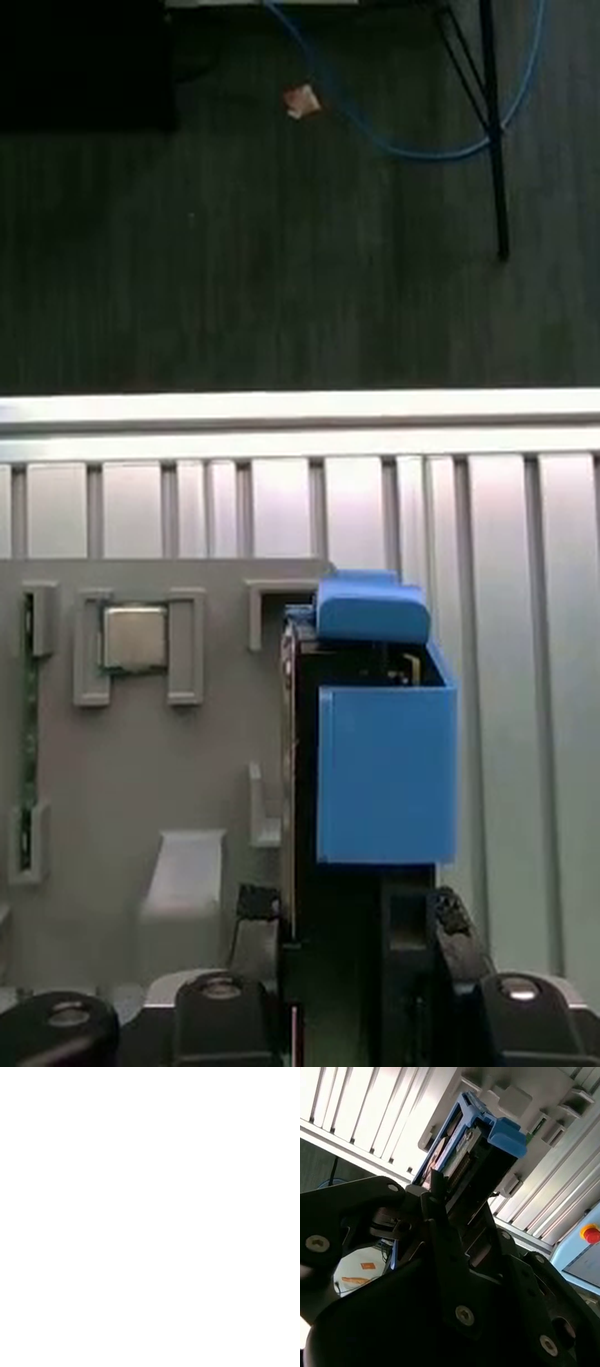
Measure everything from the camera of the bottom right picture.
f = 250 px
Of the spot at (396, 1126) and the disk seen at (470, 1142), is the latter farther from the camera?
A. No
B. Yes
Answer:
A
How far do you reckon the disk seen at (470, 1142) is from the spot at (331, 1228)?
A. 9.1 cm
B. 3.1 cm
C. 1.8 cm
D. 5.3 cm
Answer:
A
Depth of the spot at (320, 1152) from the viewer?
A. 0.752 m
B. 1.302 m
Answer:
B
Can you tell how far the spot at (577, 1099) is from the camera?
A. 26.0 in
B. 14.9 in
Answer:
B
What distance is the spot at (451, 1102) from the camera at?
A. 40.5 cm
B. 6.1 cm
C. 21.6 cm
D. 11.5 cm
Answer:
A
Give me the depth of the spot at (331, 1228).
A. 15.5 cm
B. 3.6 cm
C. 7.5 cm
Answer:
C
